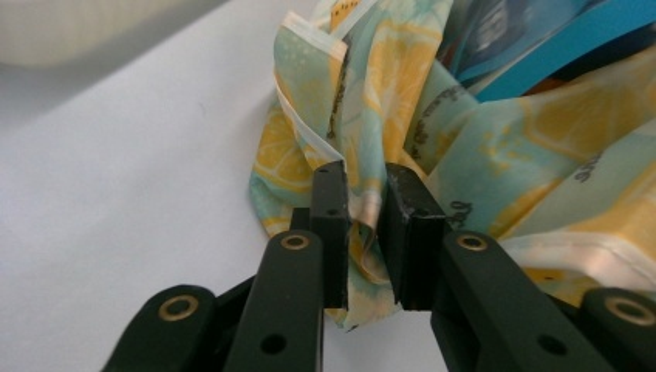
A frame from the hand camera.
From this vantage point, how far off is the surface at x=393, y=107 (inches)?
Around 3.9in.
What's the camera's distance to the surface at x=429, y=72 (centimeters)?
Approximately 9.8cm.
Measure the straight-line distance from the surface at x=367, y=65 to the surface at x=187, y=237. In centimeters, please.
~9.2cm
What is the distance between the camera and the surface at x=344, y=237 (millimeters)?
Depth: 77mm.
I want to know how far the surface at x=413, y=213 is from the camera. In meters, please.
Estimated at 0.075m.
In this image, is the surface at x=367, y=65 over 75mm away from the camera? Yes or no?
yes
